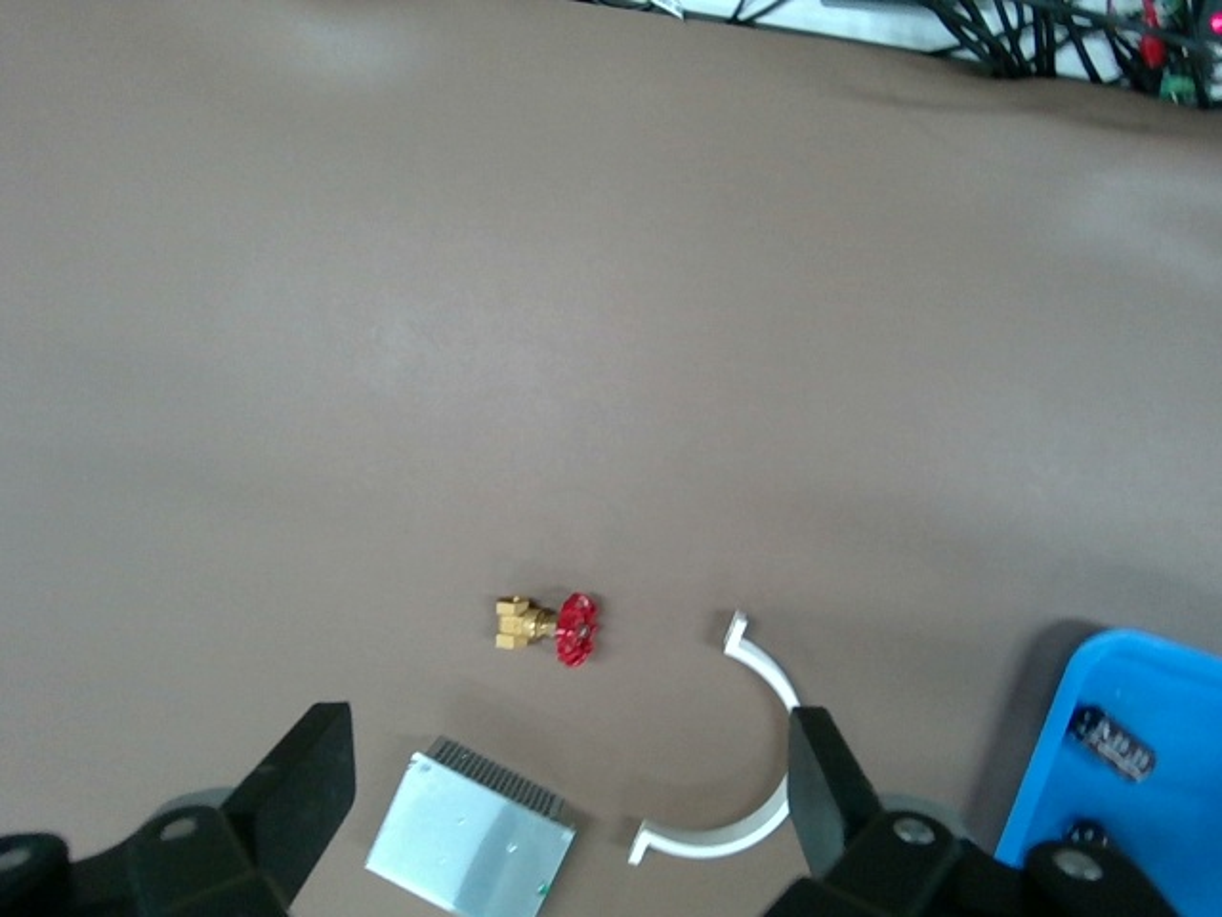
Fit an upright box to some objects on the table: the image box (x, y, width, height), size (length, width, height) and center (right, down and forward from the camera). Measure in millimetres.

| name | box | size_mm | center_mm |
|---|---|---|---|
| brass valve | [496, 596, 62, 54] | [41, 35, 25] | [-61, 120, 547] |

